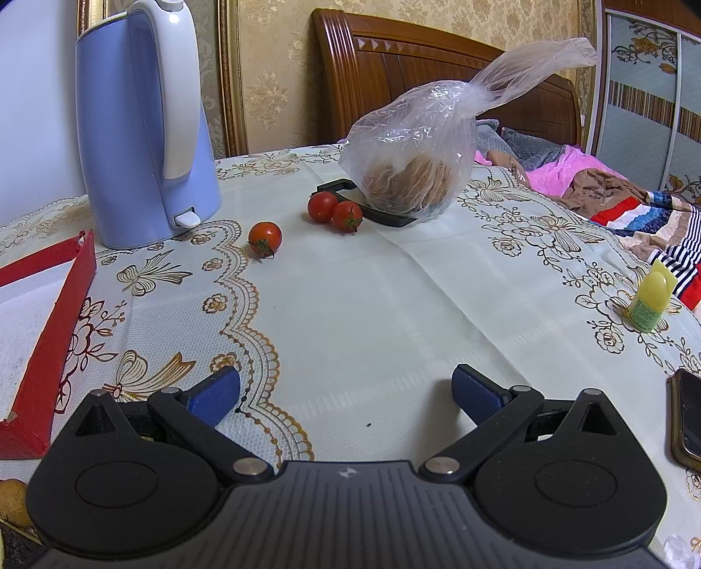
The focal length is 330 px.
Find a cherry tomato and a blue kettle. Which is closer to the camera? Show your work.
Cherry tomato: at (265, 237), depth ≈ 23.6 cm
Blue kettle: at (140, 131), depth ≈ 21.3 cm
Comparison: 21.3 < 23.6
Closer to the camera: blue kettle
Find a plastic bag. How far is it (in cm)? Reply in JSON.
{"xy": [409, 175], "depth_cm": 24.7}
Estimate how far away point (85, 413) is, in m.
0.063
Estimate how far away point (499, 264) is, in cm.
23.7
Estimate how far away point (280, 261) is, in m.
0.239
